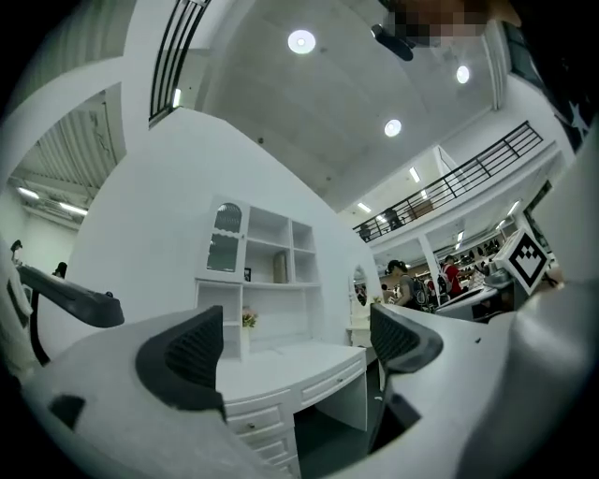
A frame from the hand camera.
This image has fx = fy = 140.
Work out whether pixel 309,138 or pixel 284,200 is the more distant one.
pixel 309,138
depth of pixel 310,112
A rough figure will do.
3.6 meters
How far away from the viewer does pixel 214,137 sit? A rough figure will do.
1.5 meters
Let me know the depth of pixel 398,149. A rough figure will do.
4.2 meters
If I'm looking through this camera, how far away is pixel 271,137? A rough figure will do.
4.3 meters
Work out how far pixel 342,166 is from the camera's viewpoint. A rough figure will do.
5.4 meters
